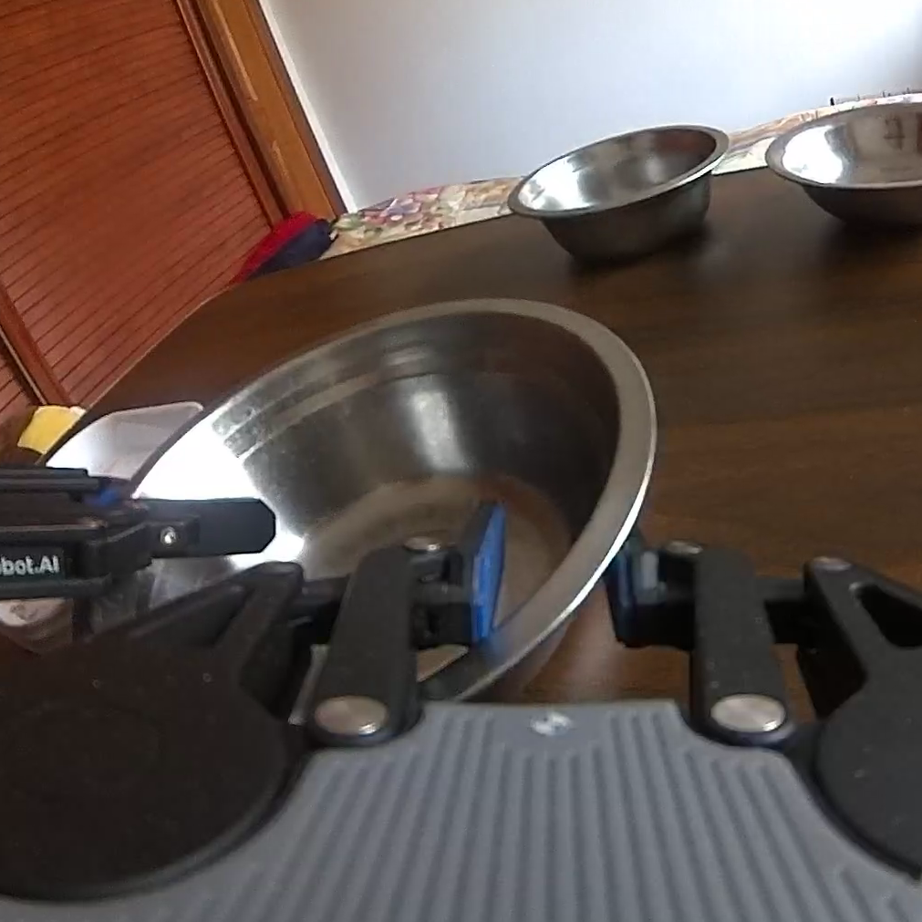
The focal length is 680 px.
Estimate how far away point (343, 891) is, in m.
0.04
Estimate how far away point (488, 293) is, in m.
0.38
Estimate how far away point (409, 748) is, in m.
0.05
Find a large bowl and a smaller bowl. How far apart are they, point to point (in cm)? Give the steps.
Large bowl: at (892, 162), depth: about 32.0 cm
Smaller bowl: at (613, 220), depth: about 32.2 cm
Difference in the image plane: about 15.8 cm
Depth difference = 32.2 - 32.0 = 0.2 cm
Distance = sqrt(difference in the image plane^2 + depth difference^2) = sqrt(15.8^2 + 0.2^2) = 15.8 cm
